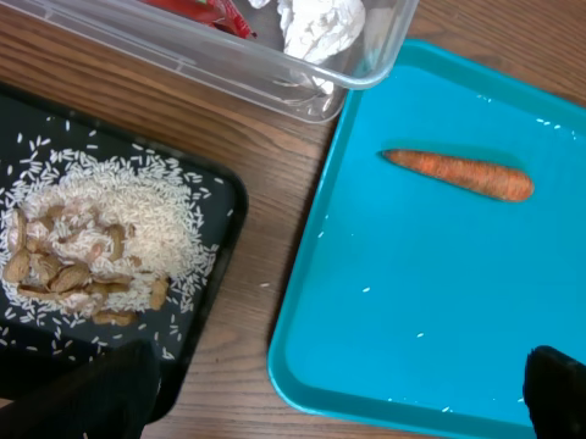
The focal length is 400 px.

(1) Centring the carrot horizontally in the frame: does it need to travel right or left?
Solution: left
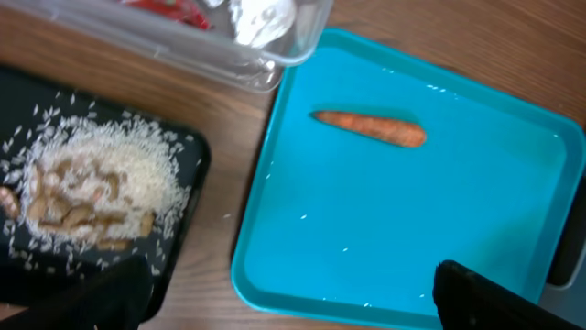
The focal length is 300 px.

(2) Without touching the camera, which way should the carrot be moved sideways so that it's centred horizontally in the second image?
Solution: left
